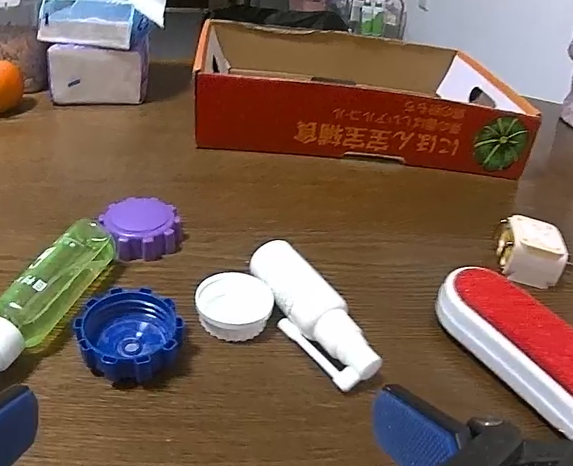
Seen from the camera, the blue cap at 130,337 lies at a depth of 26.0 centimeters.
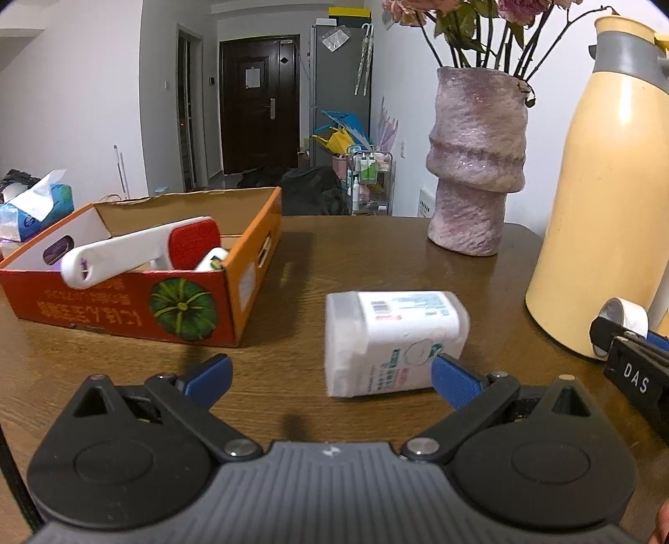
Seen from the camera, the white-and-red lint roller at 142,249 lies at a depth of 21.4 centimeters.
